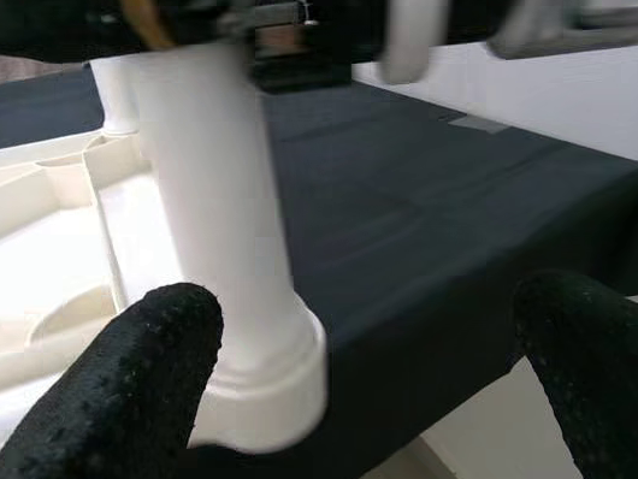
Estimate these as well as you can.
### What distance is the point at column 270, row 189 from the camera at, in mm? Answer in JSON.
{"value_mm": 178}

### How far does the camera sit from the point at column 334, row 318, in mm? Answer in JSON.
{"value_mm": 249}

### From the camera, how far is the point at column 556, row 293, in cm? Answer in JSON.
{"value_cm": 8.6}

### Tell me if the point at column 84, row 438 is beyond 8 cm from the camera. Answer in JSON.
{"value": false}

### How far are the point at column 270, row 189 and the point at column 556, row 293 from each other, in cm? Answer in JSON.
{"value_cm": 11.3}

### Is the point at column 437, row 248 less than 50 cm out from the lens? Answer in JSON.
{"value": true}

